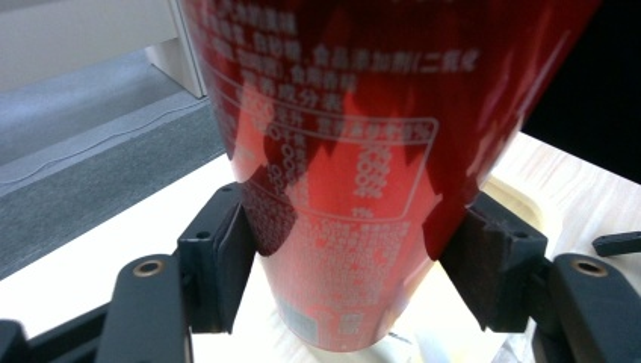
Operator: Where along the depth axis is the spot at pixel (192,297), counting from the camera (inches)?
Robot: 2.8 inches.
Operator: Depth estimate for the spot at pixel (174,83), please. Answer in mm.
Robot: 1774 millimetres.
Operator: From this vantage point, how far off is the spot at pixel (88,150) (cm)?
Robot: 140.2 centimetres.
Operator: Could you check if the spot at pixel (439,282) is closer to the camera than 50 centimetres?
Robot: Yes.
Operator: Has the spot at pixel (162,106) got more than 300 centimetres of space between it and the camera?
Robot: No.
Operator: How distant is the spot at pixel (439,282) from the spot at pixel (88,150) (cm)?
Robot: 156.8 centimetres.
